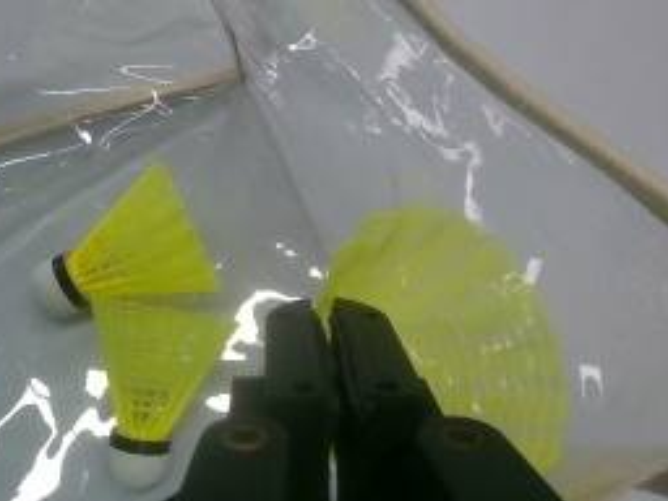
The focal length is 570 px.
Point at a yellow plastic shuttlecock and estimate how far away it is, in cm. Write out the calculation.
Pixel: (142, 257)
Opposite edges: (38, 297), (191, 224)
Span in the image = sqrt((191 - 38)^2 + (297 - 224)^2) = 170 px
True span: about 7.8 cm
Depth = focal length * true span / span in the image = 570 * 7.8 / 170 = 26.2 cm
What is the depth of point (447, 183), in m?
0.332
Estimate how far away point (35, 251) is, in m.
0.272
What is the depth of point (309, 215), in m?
0.309
